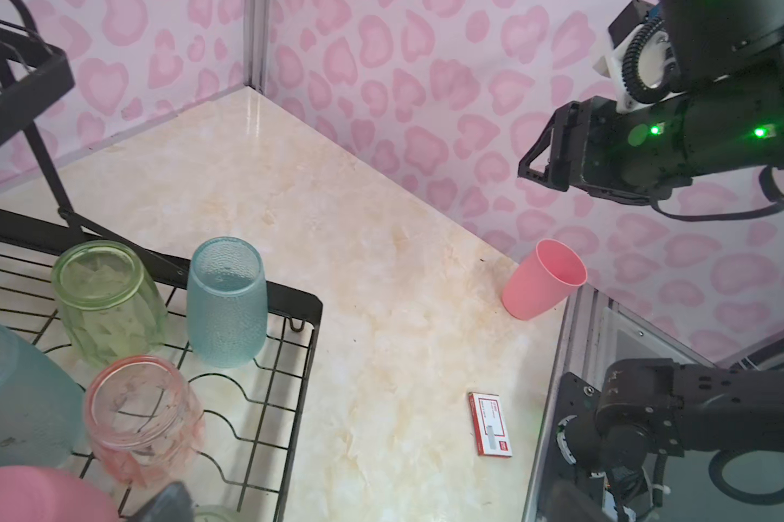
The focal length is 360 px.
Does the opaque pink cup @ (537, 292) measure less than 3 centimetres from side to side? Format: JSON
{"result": false}

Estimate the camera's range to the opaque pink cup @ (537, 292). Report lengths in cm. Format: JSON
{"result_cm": 52.0}

